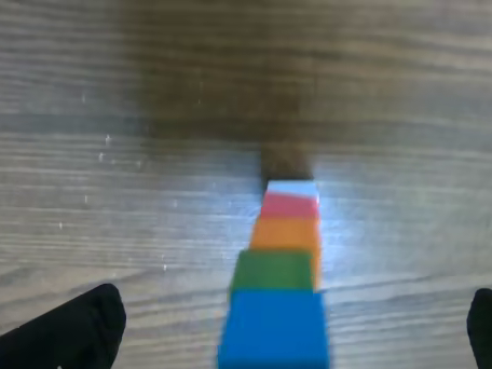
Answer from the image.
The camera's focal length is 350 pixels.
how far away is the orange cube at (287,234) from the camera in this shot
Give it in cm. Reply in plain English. Roughly 13.3 cm from the viewpoint.
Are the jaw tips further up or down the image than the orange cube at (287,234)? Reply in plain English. In the image, the jaw tips appear further down.
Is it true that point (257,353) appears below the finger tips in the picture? Yes.
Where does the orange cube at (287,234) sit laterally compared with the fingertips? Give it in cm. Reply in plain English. About 0.3 cm to the left.
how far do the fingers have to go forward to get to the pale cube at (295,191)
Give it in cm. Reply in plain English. 8.8 cm along the approach axis.
